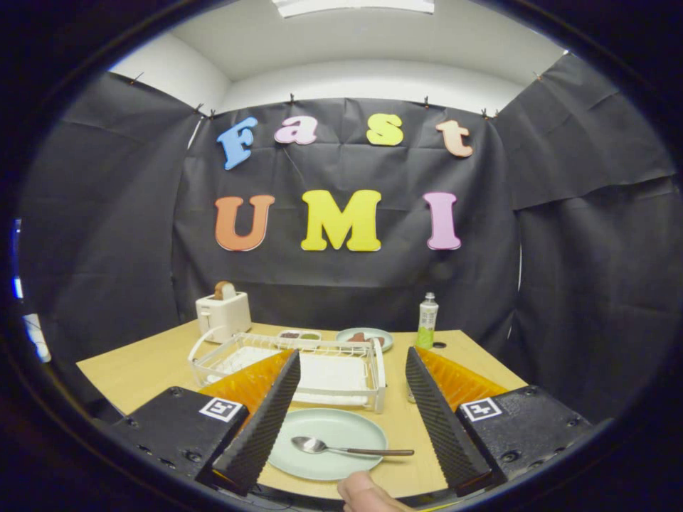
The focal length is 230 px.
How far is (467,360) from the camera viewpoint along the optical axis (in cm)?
52.3

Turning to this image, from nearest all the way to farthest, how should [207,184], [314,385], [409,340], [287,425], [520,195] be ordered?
[287,425] → [314,385] → [409,340] → [520,195] → [207,184]

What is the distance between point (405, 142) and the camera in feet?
3.330

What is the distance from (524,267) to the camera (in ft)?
2.775

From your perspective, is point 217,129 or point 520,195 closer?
point 520,195

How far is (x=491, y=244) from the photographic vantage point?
0.931 m

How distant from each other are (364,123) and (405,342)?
1217 mm

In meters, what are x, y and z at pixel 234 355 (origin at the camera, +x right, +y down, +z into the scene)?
(-0.306, 0.316, 0.533)

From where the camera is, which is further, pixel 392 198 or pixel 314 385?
pixel 392 198

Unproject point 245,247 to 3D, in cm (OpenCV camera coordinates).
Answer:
(-45.3, -4.6, 101.1)

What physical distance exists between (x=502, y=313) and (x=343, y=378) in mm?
892

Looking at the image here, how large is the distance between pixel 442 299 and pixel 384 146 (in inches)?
35.33

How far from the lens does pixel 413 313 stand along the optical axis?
3.127 feet

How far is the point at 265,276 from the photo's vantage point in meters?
1.001

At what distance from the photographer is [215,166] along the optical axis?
104.6cm

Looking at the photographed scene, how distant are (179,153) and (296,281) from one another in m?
1.133

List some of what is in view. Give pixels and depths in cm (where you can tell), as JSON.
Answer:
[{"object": "white wire dish rack", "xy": [335, 371]}, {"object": "small dish", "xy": [300, 334], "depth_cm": 79.1}, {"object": "pale green plate", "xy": [339, 426], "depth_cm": 28.8}, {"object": "white toaster", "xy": [223, 314], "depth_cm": 63.2}, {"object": "green bottle", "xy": [427, 321], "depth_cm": 66.3}]

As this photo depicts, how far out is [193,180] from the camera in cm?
102.9
